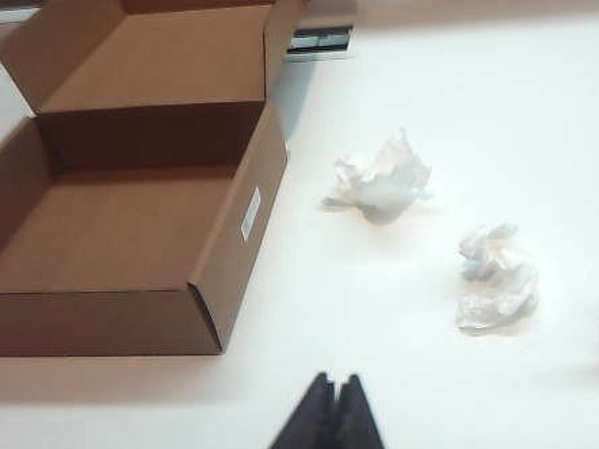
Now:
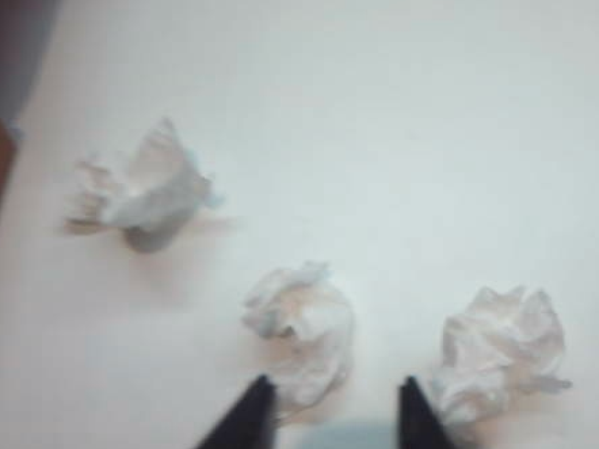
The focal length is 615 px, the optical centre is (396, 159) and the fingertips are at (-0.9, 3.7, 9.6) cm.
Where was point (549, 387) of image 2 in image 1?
out of view
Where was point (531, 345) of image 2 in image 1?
out of view
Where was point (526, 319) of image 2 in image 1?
out of view
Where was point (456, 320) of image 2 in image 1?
out of view
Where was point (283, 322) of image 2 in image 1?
[488, 258]
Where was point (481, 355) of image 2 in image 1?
out of view
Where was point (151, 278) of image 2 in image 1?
[382, 241]
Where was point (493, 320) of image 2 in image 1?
out of view
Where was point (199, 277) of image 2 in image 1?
[417, 241]
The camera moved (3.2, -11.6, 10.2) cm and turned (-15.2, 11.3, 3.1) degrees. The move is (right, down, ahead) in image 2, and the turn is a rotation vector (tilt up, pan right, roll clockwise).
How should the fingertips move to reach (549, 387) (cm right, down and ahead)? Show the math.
In image 1: out of view, so can't triangulate
Estimated depth: about 27.6 cm
Right of the camera = (x - centre x) * depth / focal length = (549 - 396) * 27.6 / 615 = 6.9 cm
Down from the camera = (y - centre y) * depth / focal length = (387 - 159) * 27.6 / 615 = 10.2 cm
Offset = (right, down, depth) - fingertips = (6.9, 10.2, 27.6) - (-0.9, 3.7, 9.6) = (7.8, 6.5, 18.0) cm
Is that point where the fingertips would close? no
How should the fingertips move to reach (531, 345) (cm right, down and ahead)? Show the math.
In image 1: out of view, so can't triangulate
Estimated depth: about 26.3 cm
Right of the camera = (x - centre x) * depth / focal length = (531 - 396) * 26.3 / 615 = 5.8 cm
Down from the camera = (y - centre y) * depth / focal length = (345 - 159) * 26.3 / 615 = 8.0 cm
Offset = (right, down, depth) - fingertips = (5.8, 8.0, 26.3) - (-0.9, 3.7, 9.6) = (6.7, 4.3, 16.7) cm
Is that point where the fingertips would close? no
